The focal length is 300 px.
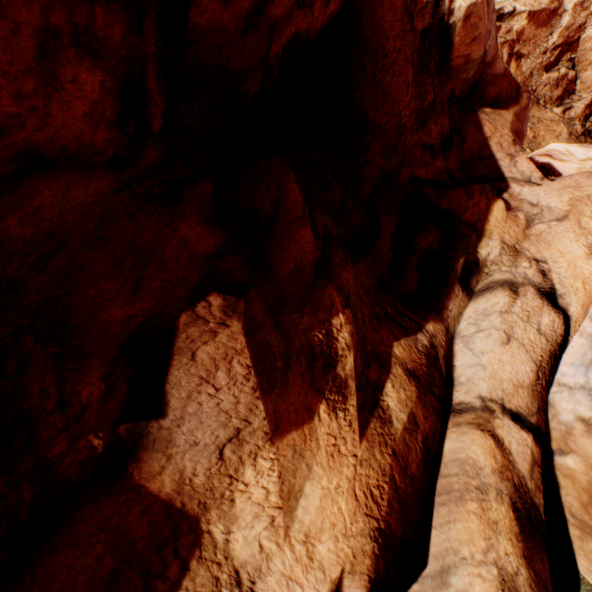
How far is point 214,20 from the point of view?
8.93 ft

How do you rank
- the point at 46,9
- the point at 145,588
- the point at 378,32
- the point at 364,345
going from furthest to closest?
the point at 378,32 > the point at 364,345 > the point at 145,588 > the point at 46,9

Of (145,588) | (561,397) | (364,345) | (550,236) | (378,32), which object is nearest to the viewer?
(145,588)

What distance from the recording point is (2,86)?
80.7 inches

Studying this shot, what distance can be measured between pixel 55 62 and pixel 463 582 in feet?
19.4

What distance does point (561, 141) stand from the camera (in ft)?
59.4

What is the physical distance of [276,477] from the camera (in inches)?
111

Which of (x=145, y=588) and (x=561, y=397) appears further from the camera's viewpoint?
(x=561, y=397)

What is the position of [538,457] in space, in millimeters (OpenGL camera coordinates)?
(3438, -2286, -4191)

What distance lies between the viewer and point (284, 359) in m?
3.14

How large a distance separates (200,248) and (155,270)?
0.47 meters

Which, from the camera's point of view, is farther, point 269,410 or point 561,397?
point 561,397

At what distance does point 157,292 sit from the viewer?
8.58ft

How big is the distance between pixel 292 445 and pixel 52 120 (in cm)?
349

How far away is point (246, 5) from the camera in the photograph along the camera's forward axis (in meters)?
2.88

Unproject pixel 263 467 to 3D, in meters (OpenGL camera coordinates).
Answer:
(-0.31, -1.64, -2.83)

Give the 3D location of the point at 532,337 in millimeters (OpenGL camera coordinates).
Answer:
(3874, -675, -4852)

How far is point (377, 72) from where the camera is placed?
5676mm

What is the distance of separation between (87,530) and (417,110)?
329 inches

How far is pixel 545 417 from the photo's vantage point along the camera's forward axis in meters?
4.72

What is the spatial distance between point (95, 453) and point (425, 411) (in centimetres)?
367

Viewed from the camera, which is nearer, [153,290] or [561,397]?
[153,290]

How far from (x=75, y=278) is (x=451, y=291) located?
5.30 meters
